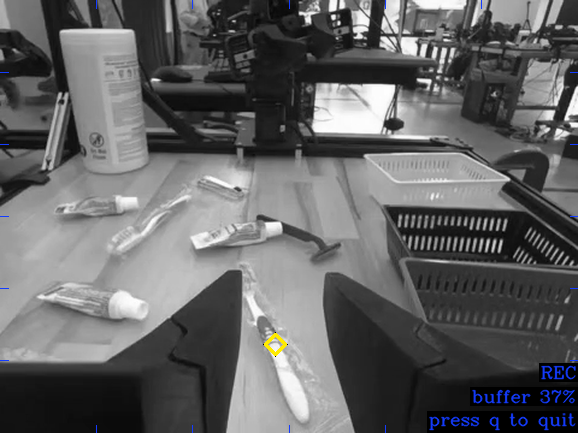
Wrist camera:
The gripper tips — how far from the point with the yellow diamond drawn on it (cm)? 19.8 centimeters
